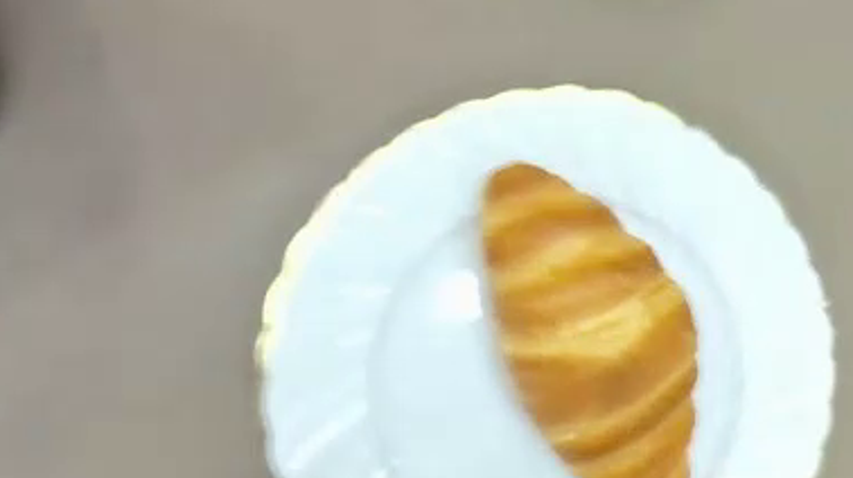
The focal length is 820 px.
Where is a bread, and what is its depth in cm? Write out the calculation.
Pixel: (596, 321)
Edges: (510, 372), (688, 312)
Size in pixels = √((688 - 510)² + (372 - 312)²) = 188 px
True size ≈ 6.6 cm
Distance = focal length × true size / size in pixels = 820 × 6.6 / 188 = 28.8 cm
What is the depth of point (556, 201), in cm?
28.2
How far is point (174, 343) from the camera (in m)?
0.299
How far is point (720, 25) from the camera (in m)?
0.316
